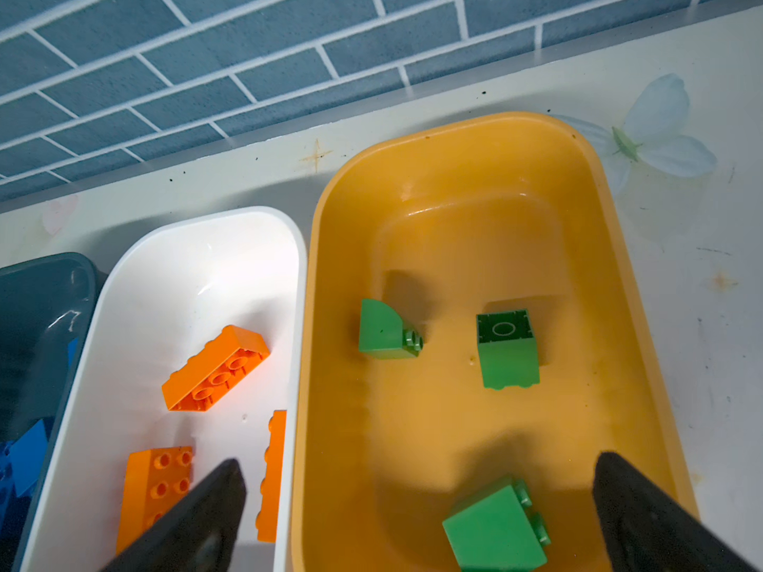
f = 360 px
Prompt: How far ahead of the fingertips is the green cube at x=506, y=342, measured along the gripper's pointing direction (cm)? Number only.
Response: 9.5

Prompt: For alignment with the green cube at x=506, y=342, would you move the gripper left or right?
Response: right

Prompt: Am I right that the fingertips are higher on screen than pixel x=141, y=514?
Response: yes

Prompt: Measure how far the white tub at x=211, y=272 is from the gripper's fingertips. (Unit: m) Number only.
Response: 0.256

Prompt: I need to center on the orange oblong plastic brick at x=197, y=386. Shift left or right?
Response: left

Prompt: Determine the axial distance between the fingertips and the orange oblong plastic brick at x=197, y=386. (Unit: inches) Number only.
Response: 4.7

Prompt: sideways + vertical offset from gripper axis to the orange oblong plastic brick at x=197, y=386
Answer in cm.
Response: left by 14.4, then down by 8.7

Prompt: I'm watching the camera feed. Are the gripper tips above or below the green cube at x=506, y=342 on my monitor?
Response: below

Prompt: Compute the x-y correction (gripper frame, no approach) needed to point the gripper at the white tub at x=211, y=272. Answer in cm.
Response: left by 16.0, then down by 4.4

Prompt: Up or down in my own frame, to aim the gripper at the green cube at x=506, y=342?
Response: down

